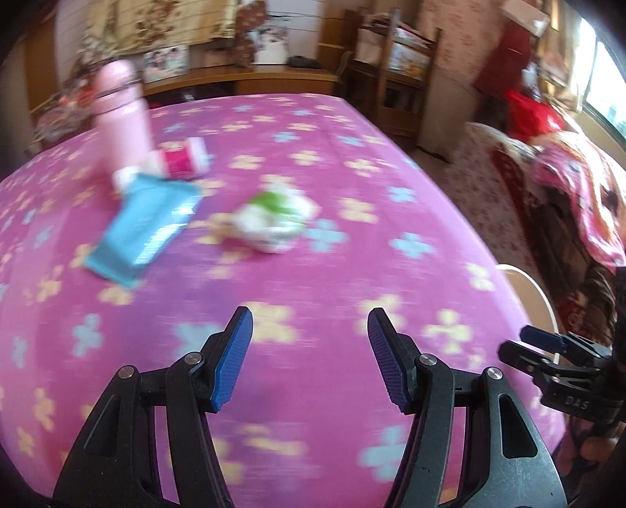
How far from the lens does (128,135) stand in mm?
196

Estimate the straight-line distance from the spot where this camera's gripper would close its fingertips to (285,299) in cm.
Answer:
5.6

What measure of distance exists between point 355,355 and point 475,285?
16.4 cm

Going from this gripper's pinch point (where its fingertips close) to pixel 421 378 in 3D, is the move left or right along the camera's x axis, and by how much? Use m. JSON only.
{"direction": "right", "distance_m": 0.038}

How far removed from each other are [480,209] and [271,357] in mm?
896

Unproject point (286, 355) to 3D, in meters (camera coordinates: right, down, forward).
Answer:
(-0.016, 0.069, 0.156)

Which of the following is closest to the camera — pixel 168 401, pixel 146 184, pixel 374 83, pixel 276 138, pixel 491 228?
pixel 168 401

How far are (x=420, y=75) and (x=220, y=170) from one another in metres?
1.444

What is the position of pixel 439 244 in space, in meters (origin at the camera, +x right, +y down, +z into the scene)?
(0.150, -0.013, 0.249)

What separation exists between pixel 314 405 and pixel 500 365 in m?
0.185

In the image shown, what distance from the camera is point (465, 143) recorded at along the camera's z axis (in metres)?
0.707

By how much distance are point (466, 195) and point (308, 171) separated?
2.577 ft

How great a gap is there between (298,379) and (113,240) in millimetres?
189

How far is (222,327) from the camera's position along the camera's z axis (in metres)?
0.162

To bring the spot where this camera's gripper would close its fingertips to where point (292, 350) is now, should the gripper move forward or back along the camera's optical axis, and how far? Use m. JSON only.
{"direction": "forward", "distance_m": 0.029}

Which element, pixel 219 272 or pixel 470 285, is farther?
pixel 470 285

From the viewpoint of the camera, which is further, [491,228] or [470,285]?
[491,228]

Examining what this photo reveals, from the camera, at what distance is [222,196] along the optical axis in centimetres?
24.7

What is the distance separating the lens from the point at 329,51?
1.149 metres

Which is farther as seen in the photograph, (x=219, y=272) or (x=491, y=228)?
(x=491, y=228)

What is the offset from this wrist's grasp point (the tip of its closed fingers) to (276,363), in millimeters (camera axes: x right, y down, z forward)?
(-22, 39, 22)

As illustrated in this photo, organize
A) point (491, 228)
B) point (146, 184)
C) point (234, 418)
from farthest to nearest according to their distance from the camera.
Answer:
point (491, 228) > point (146, 184) > point (234, 418)

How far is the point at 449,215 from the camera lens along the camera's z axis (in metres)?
0.290

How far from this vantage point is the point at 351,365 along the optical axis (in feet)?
0.516

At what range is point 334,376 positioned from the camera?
0.496ft

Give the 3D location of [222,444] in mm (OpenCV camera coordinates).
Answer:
(-55, 120, 111)

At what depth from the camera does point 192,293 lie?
17.4cm
